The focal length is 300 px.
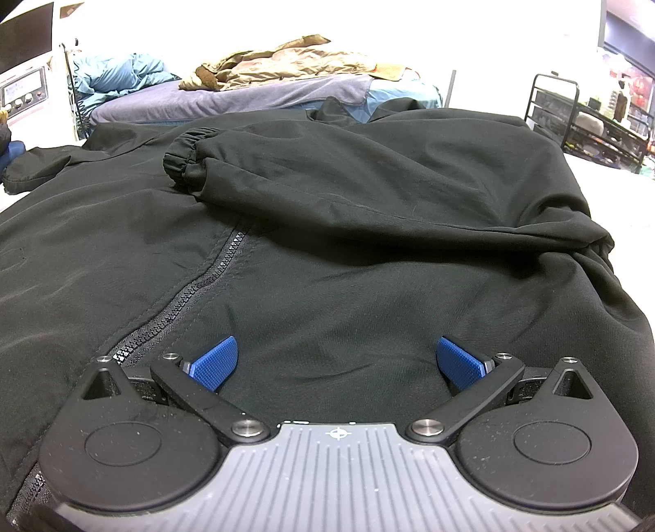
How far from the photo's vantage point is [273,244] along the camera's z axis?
0.20 metres

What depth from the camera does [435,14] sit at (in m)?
0.97

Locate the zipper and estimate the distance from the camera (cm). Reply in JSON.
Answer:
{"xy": [193, 295], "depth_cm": 16.3}

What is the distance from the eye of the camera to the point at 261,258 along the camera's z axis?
0.627 ft

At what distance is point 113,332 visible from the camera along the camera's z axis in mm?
129

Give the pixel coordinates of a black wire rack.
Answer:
(590, 119)

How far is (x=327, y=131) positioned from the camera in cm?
25.4

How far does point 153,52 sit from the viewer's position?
1.47 meters

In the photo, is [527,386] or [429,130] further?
[429,130]

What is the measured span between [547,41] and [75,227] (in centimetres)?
161.5

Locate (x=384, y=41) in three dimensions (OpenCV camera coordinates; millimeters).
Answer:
(218, -1013, 1131)

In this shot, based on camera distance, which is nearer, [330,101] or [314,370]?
[314,370]

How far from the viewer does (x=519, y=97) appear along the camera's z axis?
3.479ft

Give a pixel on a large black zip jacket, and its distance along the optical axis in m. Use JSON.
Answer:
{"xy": [328, 254], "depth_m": 0.196}

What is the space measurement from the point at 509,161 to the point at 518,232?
3.25 inches

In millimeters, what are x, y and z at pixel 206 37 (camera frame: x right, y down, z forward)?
(-762, -1333, 1331)

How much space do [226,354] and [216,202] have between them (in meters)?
0.14

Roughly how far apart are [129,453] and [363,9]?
1.58 meters

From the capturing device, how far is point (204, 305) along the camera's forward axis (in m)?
0.16

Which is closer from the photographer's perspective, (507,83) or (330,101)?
(330,101)
